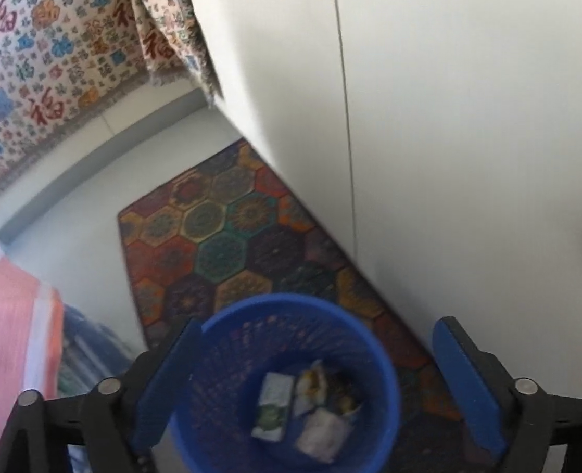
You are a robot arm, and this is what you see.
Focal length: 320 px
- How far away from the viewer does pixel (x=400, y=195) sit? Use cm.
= 25.6
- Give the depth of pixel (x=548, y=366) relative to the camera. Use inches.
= 6.6
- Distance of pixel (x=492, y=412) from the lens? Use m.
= 0.058
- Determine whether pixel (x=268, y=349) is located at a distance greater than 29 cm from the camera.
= Yes
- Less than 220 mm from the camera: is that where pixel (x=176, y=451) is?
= No
